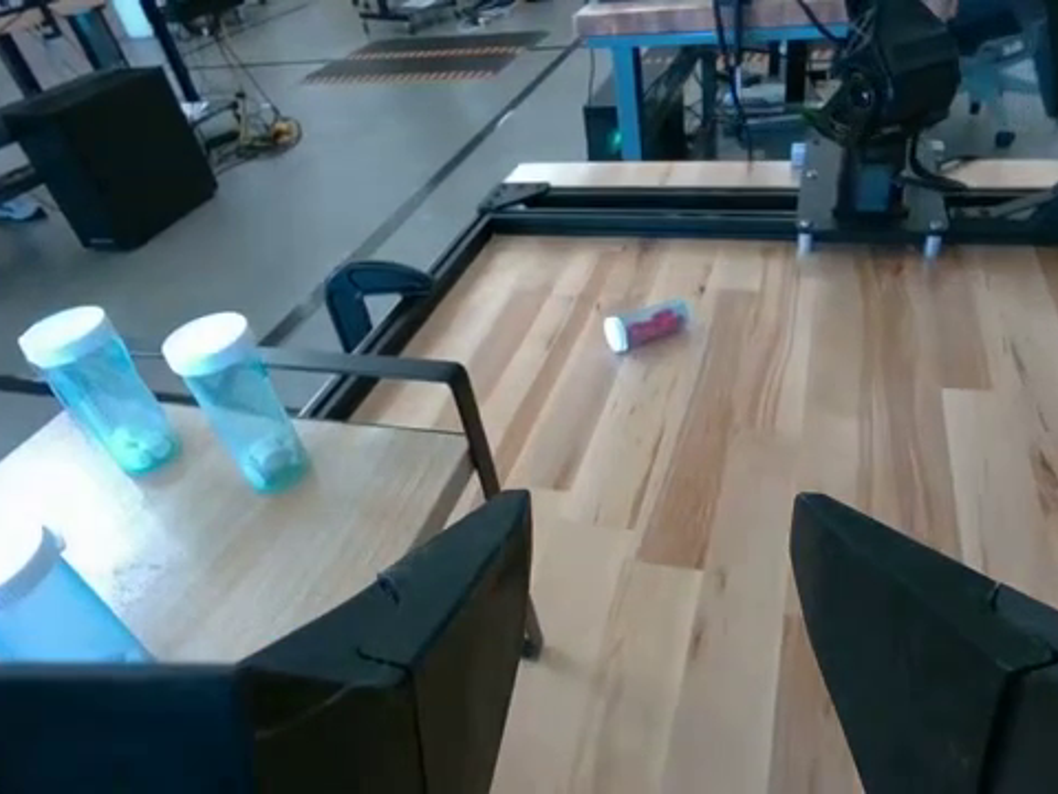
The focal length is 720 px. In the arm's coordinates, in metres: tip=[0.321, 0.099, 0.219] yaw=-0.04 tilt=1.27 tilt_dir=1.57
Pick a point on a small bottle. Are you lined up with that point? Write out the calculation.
Small bottle: pixel (212, 351)
Going straight down, the gripper lands: below the picture
Offset right in the picture ~ -0.141 m
Offset up in the picture ~ 0.113 m
Picture right, in the arm's axes = (cos(yaw), sin(yaw)) = (cos(-0.04), sin(-0.04)) = (0.999, -0.040)
Picture up, in the arm's axes = (-sin(yaw), cos(yaw)) = (0.040, 0.999)
Move = offset right * picture right + offset up * picture up = -0.141 * (0.999, -0.040) + 0.113 * (0.040, 0.999) = (-0.136, 0.119) m
Goal = tip + move = (0.321, 0.099) + (-0.136, 0.119) = (0.185, 0.218) m
Distance to move = sqrt((-0.136)**2 + 0.119**2) = 0.181 m
Lined up (within 0.02 m)? 0.181 >= 0.02, so no
